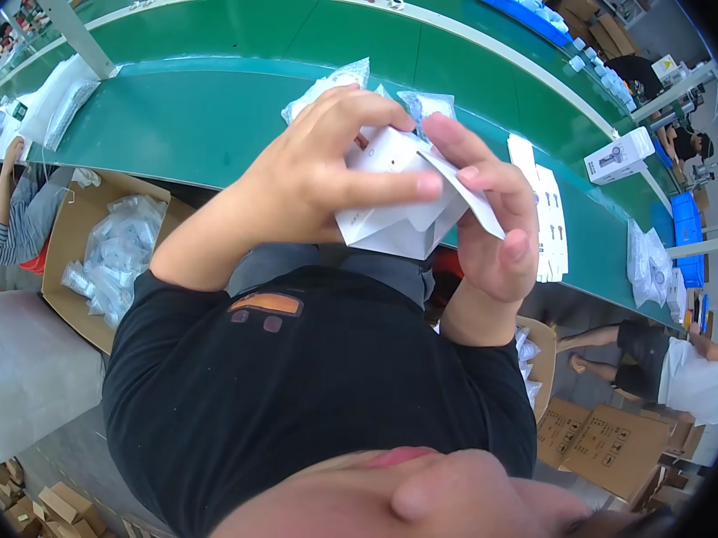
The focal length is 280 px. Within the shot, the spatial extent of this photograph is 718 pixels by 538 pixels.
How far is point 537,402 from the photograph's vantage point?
0.80 meters

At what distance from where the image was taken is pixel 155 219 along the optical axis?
2.863 ft

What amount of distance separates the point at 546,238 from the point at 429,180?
0.49 meters

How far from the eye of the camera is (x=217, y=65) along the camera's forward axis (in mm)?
400

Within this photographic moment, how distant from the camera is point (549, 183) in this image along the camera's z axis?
479 mm

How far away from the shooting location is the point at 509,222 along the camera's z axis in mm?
156

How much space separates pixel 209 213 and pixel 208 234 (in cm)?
2.3

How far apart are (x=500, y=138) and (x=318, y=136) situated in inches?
20.18

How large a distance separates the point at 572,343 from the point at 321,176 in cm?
135.8

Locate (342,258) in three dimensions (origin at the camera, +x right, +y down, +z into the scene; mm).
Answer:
(-35, -24, 605)

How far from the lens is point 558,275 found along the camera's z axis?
18.43 inches

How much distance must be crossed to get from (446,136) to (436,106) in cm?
31.4

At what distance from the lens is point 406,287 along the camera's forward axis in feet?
1.94

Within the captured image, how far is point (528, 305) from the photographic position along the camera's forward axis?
1.23 metres

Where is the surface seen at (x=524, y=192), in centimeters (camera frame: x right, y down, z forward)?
(9.9, -4.4, 13.7)

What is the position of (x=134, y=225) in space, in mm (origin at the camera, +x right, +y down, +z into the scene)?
(-883, -167, 811)

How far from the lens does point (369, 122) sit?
0.14 m

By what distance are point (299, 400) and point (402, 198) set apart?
0.508 ft
